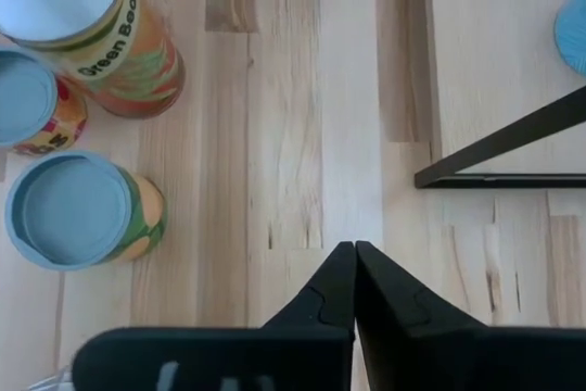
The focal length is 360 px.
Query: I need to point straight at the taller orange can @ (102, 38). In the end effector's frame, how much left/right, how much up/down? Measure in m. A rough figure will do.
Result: Left by 0.12m, then up by 0.07m.
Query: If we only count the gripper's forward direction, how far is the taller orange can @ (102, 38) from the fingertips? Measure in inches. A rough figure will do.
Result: 3in.
